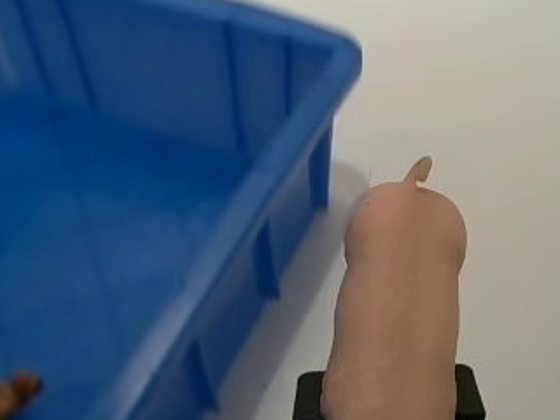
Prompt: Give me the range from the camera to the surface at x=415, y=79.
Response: 34.5 centimeters

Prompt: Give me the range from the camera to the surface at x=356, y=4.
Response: 39.0 centimeters

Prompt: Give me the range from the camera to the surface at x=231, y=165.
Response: 30.1 centimeters

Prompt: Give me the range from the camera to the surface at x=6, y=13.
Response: 30.4 centimeters

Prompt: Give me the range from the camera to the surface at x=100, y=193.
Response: 29.3 centimeters

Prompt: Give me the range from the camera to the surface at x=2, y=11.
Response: 30.4 centimeters

